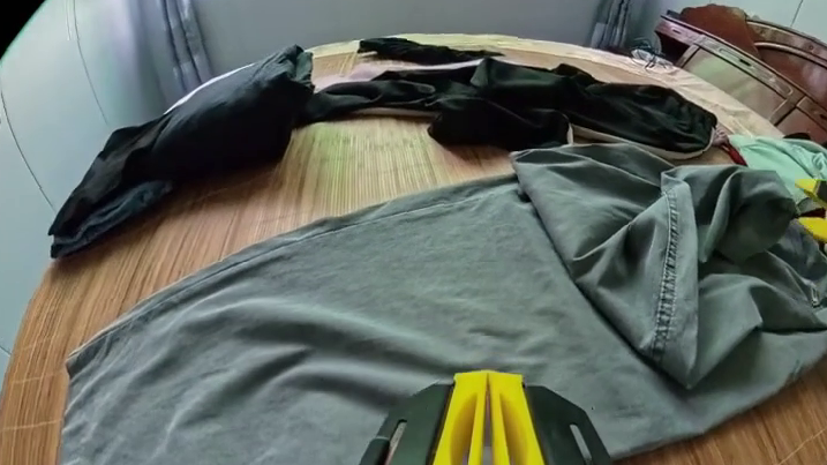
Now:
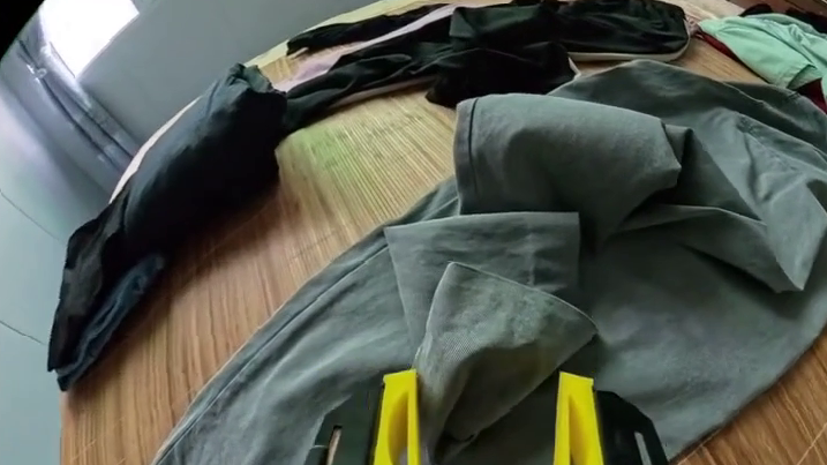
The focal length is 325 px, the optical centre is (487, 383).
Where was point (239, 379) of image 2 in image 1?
[173, 299]
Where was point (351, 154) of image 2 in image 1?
[343, 157]
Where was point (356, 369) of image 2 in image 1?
[247, 318]
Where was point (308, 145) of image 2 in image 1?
[318, 138]
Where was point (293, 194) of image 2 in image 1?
[284, 174]
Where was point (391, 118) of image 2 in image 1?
[391, 138]
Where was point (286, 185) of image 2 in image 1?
[284, 164]
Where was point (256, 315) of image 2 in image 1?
[210, 257]
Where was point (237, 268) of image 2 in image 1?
[217, 216]
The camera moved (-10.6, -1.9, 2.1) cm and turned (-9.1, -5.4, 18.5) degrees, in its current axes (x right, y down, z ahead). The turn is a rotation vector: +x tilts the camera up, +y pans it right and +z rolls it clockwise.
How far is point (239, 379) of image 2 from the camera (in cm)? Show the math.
Same point in image 1: (173, 299)
Lens distortion: too large to triangulate
Depth by eye ≈ 25.0 cm
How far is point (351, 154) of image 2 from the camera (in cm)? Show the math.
Same point in image 1: (343, 157)
Lens distortion: too large to triangulate
Depth by eye ≈ 32.9 cm
